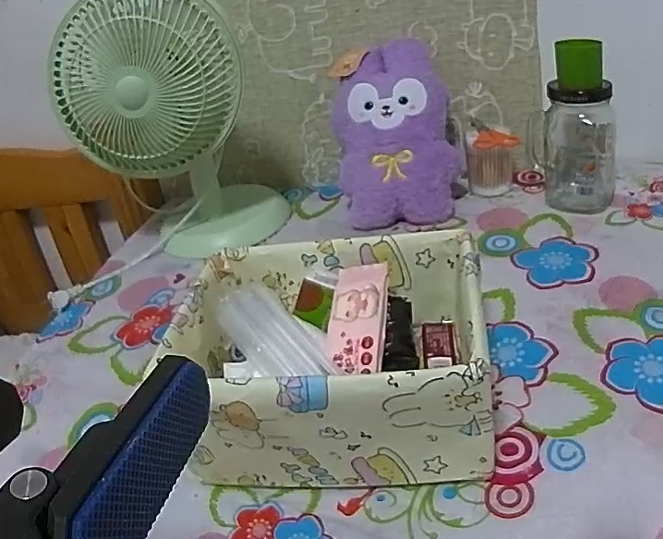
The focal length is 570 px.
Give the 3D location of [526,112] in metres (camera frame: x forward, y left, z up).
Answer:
(0.674, -0.246, 0.199)

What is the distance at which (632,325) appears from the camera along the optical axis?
0.410 meters

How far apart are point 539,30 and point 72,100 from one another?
551 mm

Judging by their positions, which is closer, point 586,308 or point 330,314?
point 330,314

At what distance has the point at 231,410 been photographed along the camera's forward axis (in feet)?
0.998

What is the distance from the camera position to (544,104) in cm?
66.3

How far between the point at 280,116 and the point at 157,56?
262 mm

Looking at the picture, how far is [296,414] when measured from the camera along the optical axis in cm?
30.1

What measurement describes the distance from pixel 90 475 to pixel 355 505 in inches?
11.08

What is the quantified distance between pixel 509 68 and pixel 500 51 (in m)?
0.026

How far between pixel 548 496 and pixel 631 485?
0.167 feet

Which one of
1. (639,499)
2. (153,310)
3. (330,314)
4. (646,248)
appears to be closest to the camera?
(639,499)

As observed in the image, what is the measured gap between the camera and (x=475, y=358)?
28.7cm

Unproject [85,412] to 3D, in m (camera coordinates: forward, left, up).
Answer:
(0.448, 0.215, -0.125)

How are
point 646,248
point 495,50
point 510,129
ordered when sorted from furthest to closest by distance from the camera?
point 510,129 > point 495,50 > point 646,248

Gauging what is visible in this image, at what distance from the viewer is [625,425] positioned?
1.080 feet

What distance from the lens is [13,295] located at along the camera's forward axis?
1010 mm

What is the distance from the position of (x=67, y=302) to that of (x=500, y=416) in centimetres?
49.1

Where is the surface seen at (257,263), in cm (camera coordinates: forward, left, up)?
(43.5, 5.7, 0.4)

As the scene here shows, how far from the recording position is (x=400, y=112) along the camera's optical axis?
0.611 meters

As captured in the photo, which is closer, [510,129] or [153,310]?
[153,310]

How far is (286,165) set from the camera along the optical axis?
0.783 meters

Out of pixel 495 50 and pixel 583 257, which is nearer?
pixel 583 257
